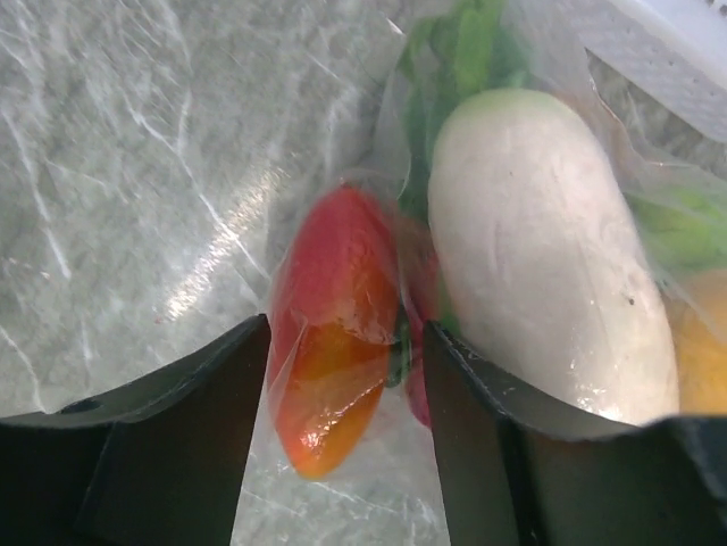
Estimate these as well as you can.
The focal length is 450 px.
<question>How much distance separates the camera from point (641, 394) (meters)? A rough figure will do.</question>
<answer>0.11 m.</answer>
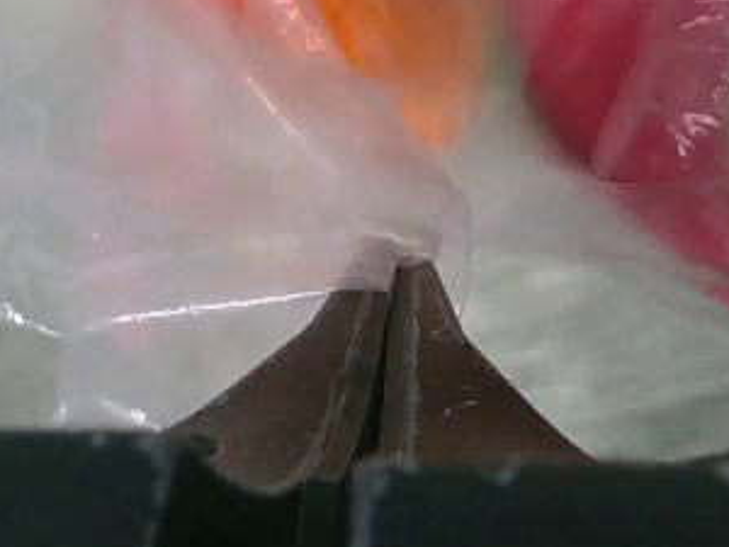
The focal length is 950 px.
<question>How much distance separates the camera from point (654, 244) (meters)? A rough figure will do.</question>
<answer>0.26 m.</answer>
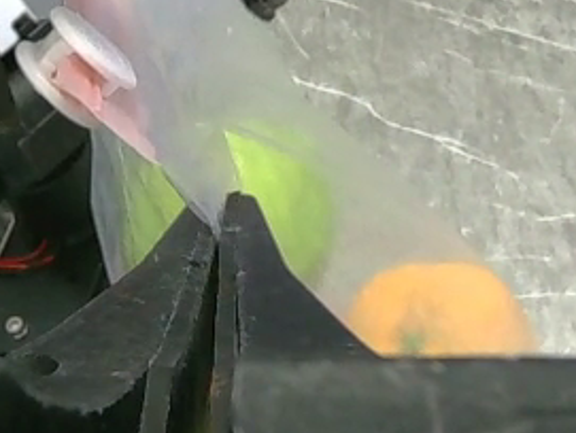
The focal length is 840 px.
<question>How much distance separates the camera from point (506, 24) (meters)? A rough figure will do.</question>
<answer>0.56 m.</answer>
